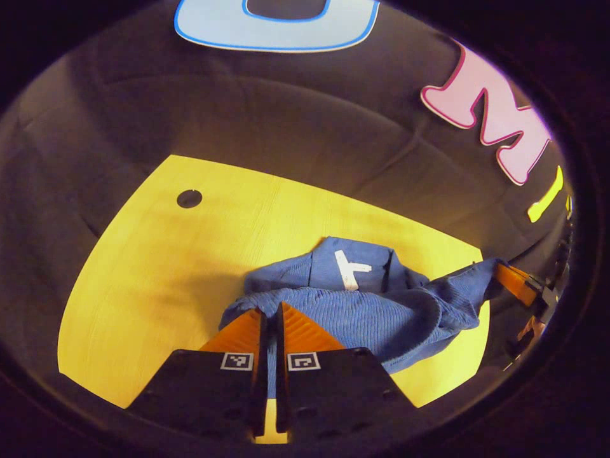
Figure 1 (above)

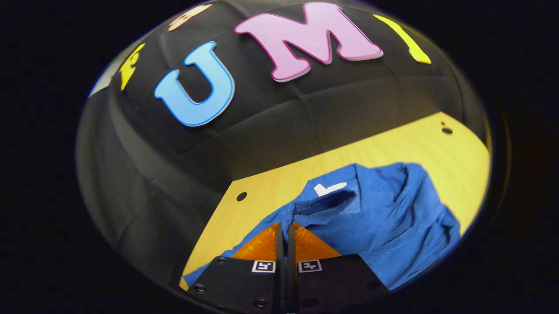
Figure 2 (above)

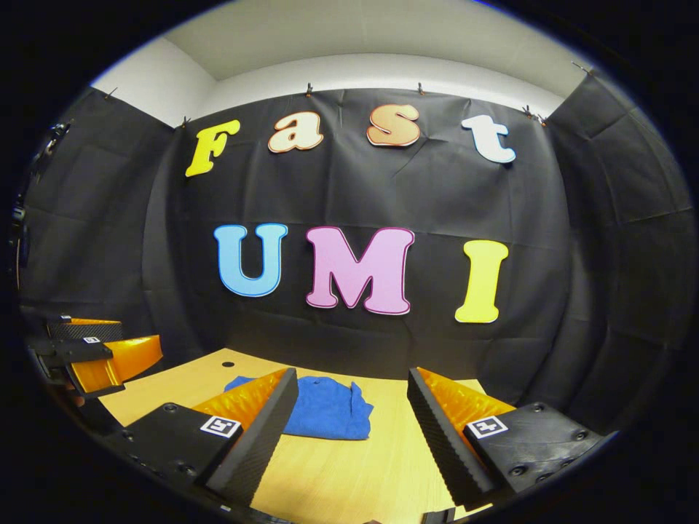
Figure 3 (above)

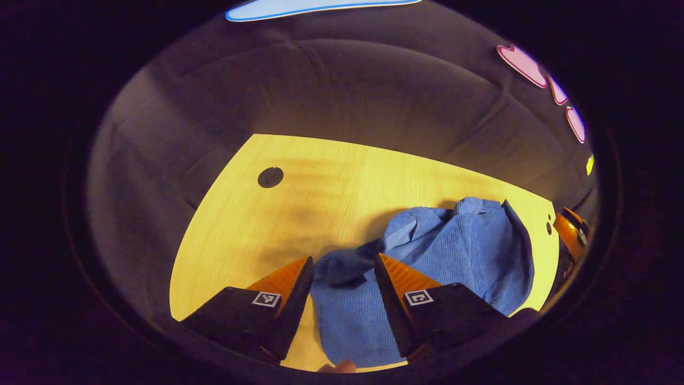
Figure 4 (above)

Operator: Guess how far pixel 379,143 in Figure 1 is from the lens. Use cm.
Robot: 32.7
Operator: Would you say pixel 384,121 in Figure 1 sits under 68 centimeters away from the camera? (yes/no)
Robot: Yes.
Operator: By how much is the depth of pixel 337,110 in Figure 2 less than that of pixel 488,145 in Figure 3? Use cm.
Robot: 34.9
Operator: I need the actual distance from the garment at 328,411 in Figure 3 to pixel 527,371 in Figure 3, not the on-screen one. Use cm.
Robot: 77.8
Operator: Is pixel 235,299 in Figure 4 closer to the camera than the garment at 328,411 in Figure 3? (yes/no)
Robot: Yes.
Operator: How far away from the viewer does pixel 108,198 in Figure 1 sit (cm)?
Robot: 38.8
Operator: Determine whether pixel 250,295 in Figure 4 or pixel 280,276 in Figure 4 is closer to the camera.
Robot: pixel 250,295 in Figure 4
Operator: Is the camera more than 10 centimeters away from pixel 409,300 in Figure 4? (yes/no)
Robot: No.
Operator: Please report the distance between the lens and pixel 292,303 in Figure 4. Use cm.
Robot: 8.1
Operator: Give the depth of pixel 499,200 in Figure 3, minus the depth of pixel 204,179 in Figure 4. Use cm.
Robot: 26.2
